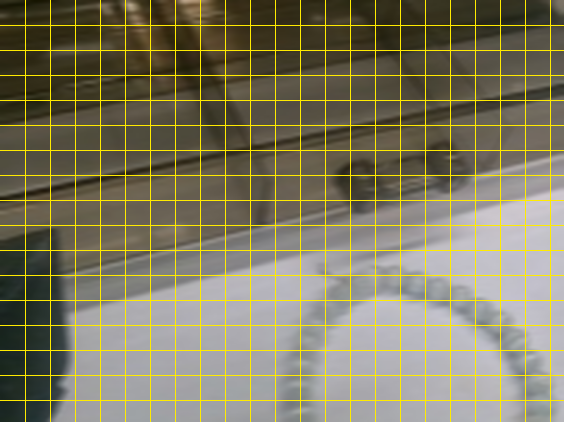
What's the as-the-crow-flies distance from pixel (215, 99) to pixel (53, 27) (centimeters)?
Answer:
I'd say 7 centimeters.
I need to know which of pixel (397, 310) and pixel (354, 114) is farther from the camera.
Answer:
Pixel (354, 114) is further away.
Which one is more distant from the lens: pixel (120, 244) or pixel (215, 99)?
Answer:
Pixel (215, 99) is farther.
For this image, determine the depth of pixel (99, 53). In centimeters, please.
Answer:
Roughly 20 centimeters from the viewpoint.
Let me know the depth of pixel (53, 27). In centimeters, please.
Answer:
Its depth is about 21 centimeters.
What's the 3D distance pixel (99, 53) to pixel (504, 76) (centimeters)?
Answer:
I'd say 14 centimeters.
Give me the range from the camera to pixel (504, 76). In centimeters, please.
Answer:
Approximately 22 centimeters.
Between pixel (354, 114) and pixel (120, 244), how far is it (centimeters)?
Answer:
About 9 centimeters, straight-line.
